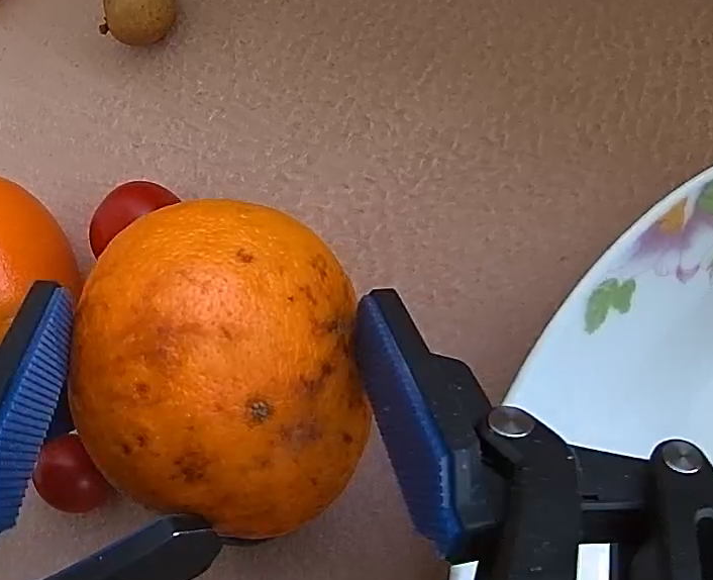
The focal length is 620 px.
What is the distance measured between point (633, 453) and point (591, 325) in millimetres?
40

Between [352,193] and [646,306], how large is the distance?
9.0 centimetres

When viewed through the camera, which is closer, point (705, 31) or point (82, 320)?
point (82, 320)

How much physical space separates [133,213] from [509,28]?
127mm

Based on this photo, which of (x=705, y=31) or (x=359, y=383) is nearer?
(x=359, y=383)

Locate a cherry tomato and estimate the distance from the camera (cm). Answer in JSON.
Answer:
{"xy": [66, 475], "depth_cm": 16.4}

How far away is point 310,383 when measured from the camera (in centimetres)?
11.4

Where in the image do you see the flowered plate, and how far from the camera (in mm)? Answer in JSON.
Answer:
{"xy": [658, 271], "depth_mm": 137}

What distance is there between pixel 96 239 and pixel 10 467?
0.363ft

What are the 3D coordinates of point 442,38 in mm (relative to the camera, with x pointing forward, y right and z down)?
(182, 29, -76)

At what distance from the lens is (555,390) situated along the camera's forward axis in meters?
0.137

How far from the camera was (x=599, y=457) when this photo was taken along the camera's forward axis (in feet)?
0.291

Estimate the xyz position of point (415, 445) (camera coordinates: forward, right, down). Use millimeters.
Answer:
(91, 9, 23)

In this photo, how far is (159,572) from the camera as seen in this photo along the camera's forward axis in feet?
0.333

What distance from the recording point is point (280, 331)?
0.366ft

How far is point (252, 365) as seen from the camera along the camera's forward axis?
0.108 metres

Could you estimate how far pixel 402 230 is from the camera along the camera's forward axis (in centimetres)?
17.7

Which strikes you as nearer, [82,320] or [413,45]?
[82,320]

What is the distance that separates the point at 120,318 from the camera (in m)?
0.107
